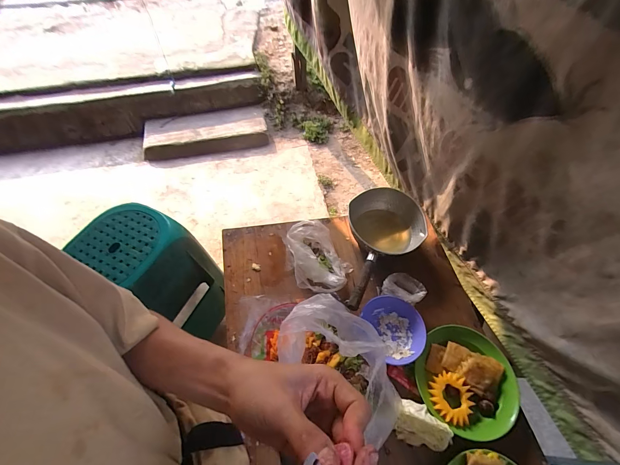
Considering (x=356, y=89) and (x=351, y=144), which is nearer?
(x=356, y=89)

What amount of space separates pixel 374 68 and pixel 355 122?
0.280m

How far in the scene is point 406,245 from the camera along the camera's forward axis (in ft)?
2.750

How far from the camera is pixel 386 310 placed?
727 mm

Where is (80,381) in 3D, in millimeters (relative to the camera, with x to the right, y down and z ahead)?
(-171, 112, 222)

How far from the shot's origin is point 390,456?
1.919ft

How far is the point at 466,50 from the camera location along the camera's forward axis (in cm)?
74.2

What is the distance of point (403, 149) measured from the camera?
1.095 meters

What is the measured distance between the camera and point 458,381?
25.15 inches

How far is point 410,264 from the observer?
2.833ft

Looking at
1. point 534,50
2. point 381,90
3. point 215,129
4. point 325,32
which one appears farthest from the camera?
point 215,129

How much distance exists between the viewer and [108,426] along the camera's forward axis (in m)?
0.234

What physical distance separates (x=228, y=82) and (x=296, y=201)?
3.977 feet

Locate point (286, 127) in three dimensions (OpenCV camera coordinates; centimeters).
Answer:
(-19.9, -88.0, 249.7)

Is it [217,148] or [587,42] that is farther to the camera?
[217,148]

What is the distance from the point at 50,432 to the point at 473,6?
3.261 feet

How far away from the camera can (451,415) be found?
60.4 centimetres

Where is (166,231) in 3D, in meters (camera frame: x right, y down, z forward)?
(-0.434, -0.003, 0.902)

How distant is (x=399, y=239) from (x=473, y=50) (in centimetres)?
50.3

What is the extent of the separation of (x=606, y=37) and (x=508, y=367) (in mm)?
662

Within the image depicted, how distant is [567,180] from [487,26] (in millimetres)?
391

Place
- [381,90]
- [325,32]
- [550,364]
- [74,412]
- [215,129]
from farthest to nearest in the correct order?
1. [215,129]
2. [325,32]
3. [381,90]
4. [550,364]
5. [74,412]

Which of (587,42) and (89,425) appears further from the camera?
(587,42)
